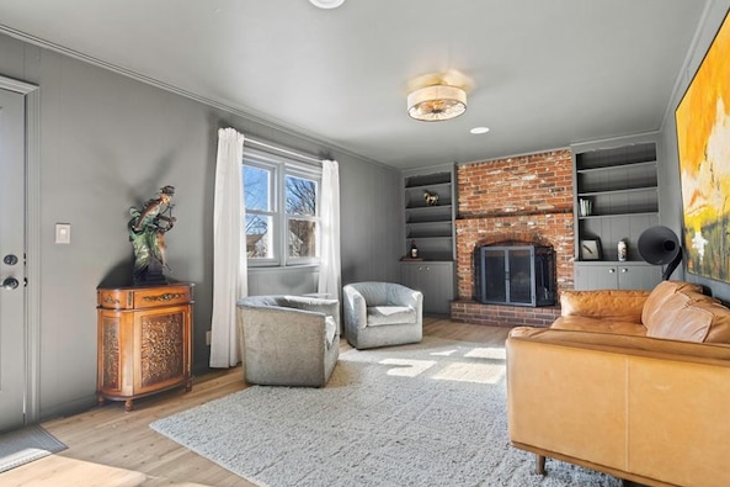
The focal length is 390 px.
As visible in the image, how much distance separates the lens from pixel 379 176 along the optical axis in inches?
235

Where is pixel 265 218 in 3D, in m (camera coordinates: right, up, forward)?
(-1.06, 0.26, 4.17)

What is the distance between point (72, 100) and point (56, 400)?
197 centimetres

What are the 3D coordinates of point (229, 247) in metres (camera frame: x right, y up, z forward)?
(-1.22, -0.04, 3.52)

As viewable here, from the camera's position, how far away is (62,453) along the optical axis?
204cm

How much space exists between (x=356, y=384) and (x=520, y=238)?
11.7 feet

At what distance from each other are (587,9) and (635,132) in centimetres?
307

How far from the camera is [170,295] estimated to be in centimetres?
275

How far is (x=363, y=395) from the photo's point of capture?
9.15ft

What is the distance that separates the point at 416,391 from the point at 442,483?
116cm

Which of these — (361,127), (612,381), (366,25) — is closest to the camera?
(612,381)

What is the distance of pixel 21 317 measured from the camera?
239 centimetres

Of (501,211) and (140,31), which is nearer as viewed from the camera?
(140,31)

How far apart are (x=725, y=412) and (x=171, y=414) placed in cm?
278

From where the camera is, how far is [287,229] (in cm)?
438

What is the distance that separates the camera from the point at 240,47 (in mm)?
2606

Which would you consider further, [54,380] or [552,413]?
[54,380]

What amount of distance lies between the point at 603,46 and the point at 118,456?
380cm

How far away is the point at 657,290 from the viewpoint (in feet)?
9.66

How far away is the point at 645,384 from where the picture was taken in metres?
1.43

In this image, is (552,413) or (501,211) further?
(501,211)

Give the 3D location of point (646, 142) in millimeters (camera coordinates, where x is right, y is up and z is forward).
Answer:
(3362, 1201, 4662)

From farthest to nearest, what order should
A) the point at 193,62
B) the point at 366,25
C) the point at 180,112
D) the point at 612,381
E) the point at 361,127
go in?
the point at 361,127, the point at 180,112, the point at 193,62, the point at 366,25, the point at 612,381
